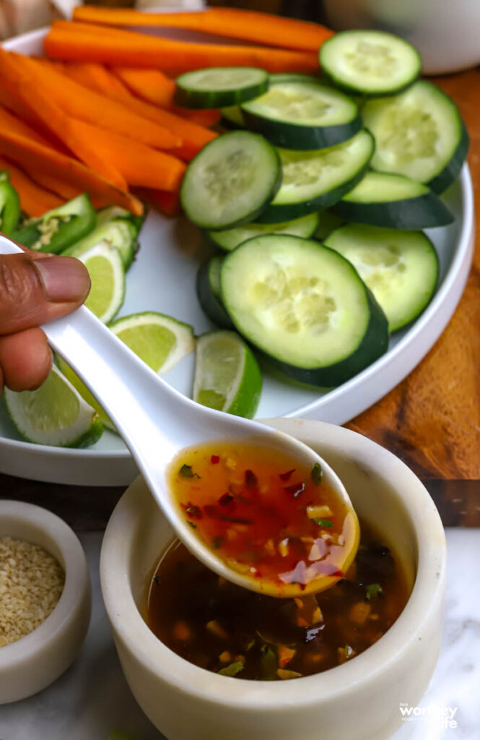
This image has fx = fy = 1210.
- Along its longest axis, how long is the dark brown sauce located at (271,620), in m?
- It's about 0.071 meters long.
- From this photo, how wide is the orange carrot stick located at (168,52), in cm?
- 1.4 centimeters
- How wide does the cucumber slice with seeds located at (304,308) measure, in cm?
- 4.3 centimeters, roughly.
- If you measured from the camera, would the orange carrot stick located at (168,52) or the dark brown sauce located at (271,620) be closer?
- The dark brown sauce, it seems.
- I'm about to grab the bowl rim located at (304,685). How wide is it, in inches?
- About 3.5 inches, judging by the image.
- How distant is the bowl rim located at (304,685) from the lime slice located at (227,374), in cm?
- Roughly 14.4 centimeters in a straight line.
